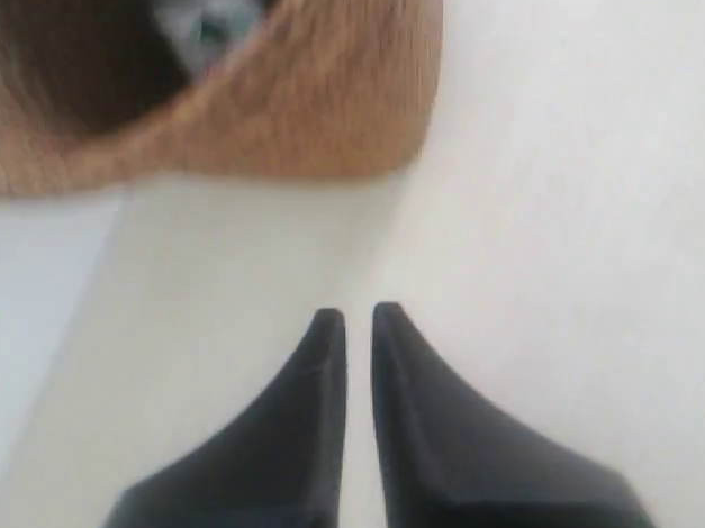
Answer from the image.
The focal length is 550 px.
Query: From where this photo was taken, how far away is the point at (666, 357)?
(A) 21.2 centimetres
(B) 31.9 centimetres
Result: B
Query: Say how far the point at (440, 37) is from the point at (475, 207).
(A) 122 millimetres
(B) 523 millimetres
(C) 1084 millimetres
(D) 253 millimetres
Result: A
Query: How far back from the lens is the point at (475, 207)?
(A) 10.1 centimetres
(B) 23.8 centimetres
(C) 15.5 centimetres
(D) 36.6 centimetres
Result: D
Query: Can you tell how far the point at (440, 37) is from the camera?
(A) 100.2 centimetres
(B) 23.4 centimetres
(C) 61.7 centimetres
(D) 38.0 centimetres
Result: D
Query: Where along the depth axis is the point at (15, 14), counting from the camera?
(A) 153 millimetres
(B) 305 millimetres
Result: B
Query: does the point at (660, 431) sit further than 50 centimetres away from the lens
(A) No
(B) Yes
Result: A
